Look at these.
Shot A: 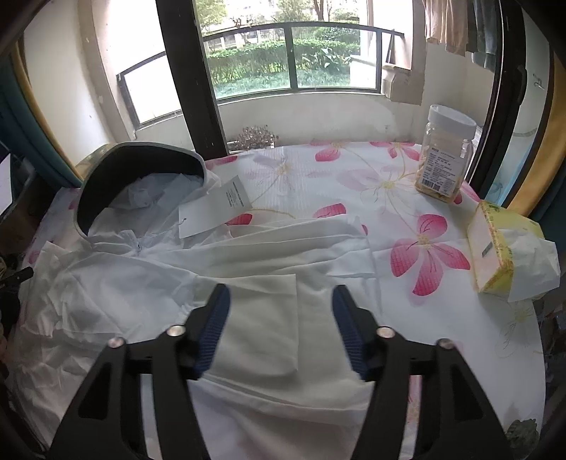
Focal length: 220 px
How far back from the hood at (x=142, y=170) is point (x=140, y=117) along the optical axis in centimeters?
approximately 118.9 cm
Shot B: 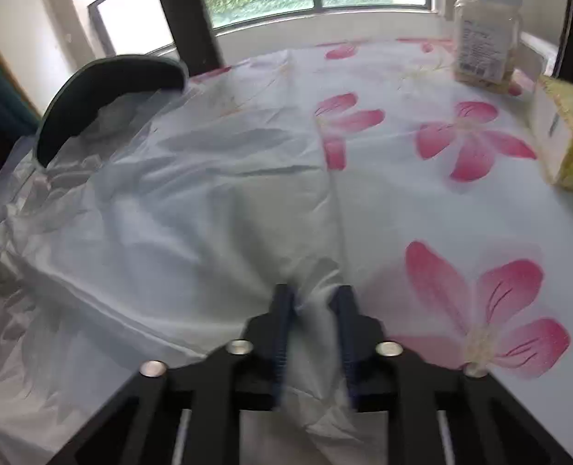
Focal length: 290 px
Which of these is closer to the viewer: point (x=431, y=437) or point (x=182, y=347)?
point (x=431, y=437)
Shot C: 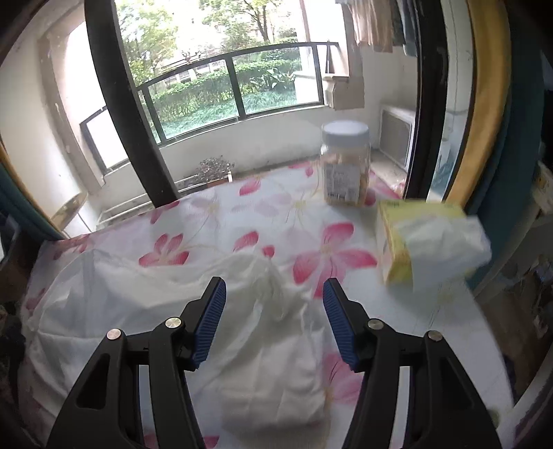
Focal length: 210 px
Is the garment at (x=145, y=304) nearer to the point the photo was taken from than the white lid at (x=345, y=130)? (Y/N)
Y
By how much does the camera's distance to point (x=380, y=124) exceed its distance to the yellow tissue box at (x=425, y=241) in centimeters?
approximately 154.0 cm
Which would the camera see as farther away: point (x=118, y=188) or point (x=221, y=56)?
point (x=118, y=188)
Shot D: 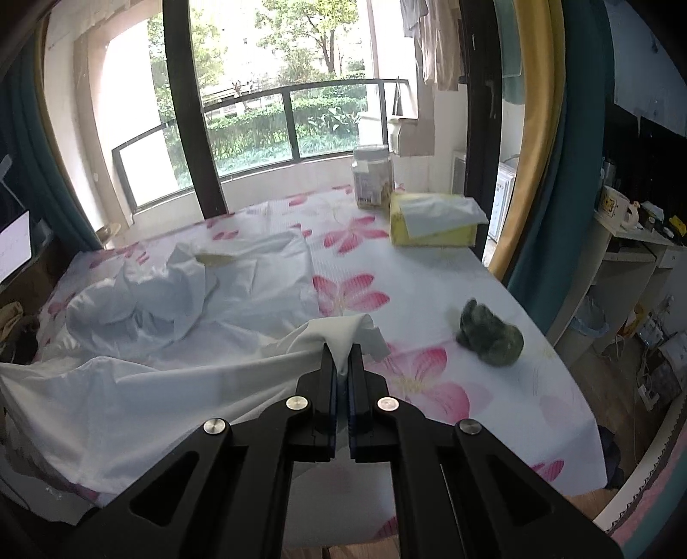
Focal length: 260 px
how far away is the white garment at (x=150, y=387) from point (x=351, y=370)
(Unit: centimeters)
approximately 19.3 cm
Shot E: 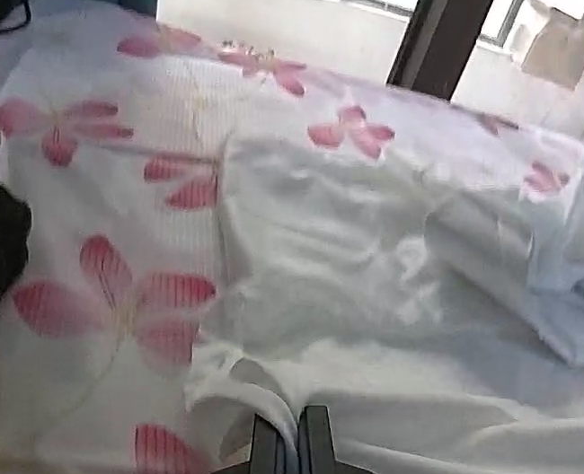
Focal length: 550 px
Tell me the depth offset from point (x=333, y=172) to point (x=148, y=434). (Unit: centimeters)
approximately -18.9 cm
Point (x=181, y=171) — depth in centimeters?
approximately 36.2 cm
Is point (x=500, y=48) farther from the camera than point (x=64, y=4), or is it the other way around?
point (x=500, y=48)
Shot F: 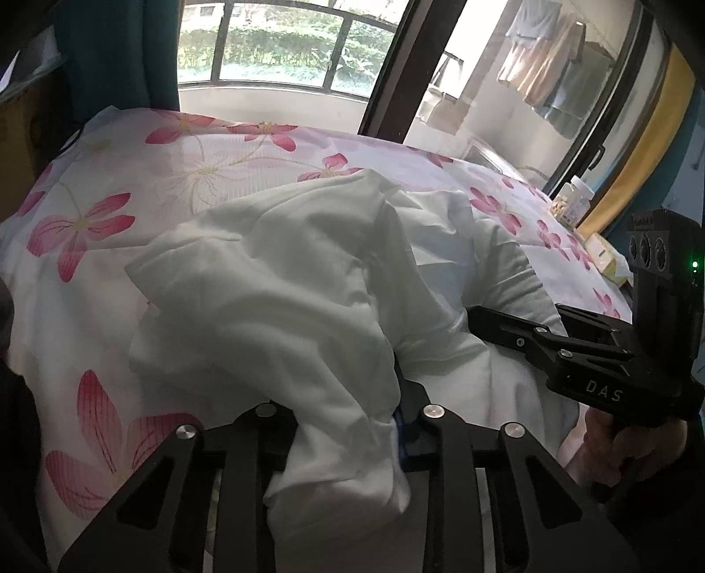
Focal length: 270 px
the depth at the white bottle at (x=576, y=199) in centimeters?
approximately 40.6 cm
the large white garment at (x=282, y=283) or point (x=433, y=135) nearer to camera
the large white garment at (x=282, y=283)
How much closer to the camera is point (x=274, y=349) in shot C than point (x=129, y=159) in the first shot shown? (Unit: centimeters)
10.5 cm
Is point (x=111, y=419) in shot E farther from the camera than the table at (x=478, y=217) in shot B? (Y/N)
Y
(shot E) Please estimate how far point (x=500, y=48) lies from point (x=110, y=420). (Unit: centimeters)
approximately 234.7 cm
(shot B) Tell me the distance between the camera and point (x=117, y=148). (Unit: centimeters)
approximately 27.4 cm
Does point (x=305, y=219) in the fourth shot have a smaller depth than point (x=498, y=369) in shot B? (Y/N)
N
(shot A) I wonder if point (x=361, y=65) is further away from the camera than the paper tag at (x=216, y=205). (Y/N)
Y
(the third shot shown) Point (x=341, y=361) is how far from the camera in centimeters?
approximately 16.1 cm
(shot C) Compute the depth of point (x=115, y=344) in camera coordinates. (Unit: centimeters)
approximately 5.5 cm
